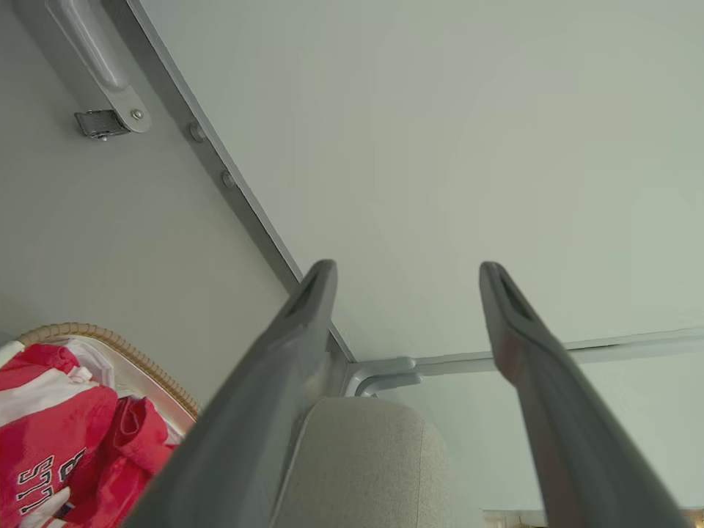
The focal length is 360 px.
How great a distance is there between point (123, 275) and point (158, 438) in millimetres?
257

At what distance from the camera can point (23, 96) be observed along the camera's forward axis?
0.459m

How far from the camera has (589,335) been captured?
75.2cm

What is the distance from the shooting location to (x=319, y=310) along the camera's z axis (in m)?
0.088

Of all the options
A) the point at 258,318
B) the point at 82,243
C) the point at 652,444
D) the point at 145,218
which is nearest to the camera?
the point at 82,243

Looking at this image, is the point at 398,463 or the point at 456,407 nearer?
the point at 398,463

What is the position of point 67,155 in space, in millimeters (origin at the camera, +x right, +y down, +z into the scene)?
(-374, -143, 499)

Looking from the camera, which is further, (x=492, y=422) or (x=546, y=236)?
(x=492, y=422)

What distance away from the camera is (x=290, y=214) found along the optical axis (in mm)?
715

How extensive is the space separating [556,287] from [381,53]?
54.7 centimetres

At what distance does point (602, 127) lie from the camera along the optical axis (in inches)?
18.69

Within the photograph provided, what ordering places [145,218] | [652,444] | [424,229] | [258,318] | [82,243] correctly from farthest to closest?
1. [652,444]
2. [258,318]
3. [424,229]
4. [145,218]
5. [82,243]

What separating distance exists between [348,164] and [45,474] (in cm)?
52.4

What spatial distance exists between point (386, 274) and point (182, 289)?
1.239ft

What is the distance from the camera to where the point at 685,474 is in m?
1.038

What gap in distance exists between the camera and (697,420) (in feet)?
2.784

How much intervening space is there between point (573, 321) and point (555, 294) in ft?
0.321

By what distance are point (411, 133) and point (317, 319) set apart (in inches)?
20.91

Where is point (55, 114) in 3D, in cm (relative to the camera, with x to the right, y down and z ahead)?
(-38.7, -19.6, 49.0)

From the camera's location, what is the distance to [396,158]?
1.937ft

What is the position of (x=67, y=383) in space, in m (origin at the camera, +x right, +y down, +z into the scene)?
(-0.245, 0.103, 0.332)

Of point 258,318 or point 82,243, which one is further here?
point 258,318

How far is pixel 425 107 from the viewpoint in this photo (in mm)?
528
